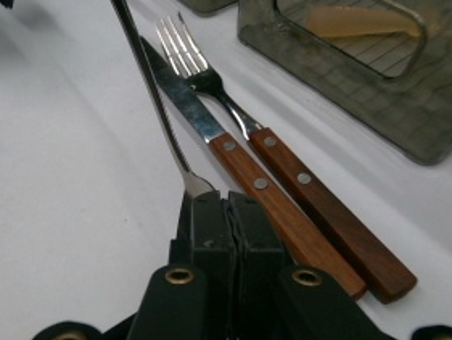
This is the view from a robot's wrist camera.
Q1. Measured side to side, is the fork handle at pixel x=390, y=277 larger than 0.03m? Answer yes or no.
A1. No

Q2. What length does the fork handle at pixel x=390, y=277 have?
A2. Around 0.096m long.

